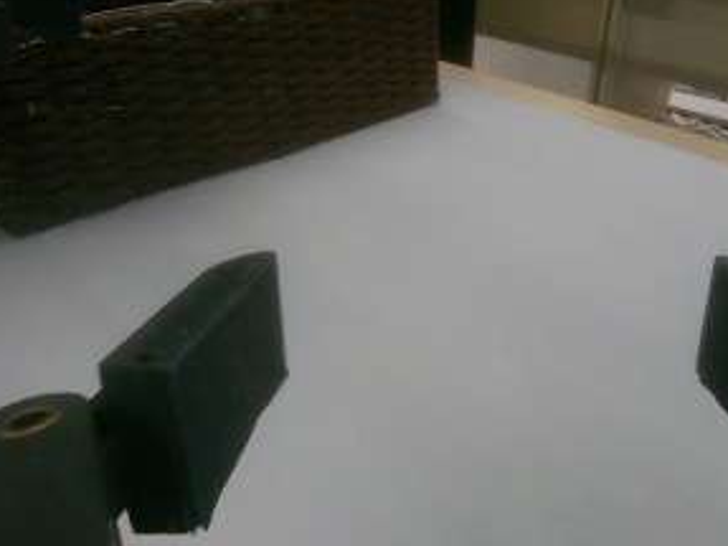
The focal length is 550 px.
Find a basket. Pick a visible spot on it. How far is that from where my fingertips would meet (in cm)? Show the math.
Where the fingertips would meet: pixel (483, 286), depth ≈ 11.2 cm
Basket: pixel (196, 87), depth ≈ 38.1 cm
Ahead = object depth - fingertip depth = 38.1 - 11.2 = 26.9 cm
Right of the fingertips ≈ -17.7 cm
Down from the fingertips ≈ -11.8 cm
Total distance = √(ahead² + right² + down²) = √(26.9² + (-17.7)² + (-11.8)²) = 34.3 cm
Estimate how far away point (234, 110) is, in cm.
40.4
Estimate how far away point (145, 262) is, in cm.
32.6
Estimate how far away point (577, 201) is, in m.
0.389
